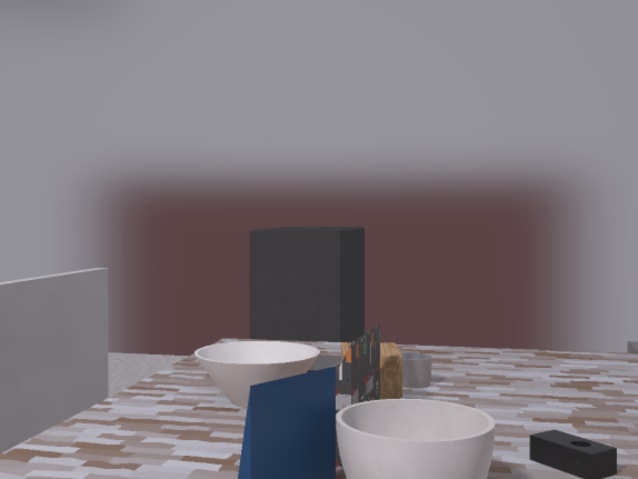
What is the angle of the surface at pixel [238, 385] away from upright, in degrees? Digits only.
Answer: 37
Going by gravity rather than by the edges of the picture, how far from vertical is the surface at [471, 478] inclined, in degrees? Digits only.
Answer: 14
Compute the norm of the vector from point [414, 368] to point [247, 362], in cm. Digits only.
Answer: 19.6
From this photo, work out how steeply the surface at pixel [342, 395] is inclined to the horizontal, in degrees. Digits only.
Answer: 90
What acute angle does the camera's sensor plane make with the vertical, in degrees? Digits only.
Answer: 2
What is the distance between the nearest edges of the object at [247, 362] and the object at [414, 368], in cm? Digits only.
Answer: 11.0
